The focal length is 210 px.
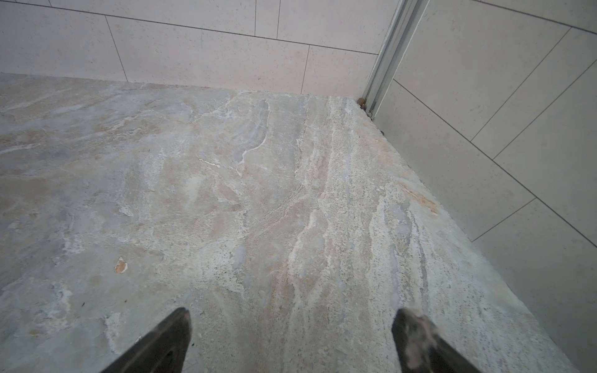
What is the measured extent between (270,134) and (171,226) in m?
0.179

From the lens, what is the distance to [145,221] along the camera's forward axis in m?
0.186

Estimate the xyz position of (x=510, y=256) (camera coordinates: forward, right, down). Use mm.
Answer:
(252, 269, 62)

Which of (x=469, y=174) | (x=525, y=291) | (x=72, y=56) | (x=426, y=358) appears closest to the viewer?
(x=426, y=358)

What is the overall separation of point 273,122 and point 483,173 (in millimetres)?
296

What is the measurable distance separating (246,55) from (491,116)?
1.222ft

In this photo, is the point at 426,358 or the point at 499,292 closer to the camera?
the point at 426,358

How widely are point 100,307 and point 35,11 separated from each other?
1.304 ft

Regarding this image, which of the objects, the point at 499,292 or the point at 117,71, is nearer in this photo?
the point at 499,292

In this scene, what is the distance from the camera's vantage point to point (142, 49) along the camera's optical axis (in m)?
0.333

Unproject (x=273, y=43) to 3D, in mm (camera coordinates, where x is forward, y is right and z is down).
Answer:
(363, -24, -254)

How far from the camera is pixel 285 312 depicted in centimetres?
15.8

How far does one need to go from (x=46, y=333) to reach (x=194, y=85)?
34.6 centimetres

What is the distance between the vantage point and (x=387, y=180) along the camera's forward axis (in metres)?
0.280

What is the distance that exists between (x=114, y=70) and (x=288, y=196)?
360mm

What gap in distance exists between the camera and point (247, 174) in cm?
24.4

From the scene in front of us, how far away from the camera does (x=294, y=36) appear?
0.361m

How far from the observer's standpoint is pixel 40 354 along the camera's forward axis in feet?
0.398

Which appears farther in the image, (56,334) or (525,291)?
(525,291)

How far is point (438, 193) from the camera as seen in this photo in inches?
13.19

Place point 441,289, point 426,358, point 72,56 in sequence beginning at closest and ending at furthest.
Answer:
1. point 426,358
2. point 441,289
3. point 72,56

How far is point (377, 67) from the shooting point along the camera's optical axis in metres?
0.415

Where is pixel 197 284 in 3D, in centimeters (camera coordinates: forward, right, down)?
(16.0, -6.8, 5.9)
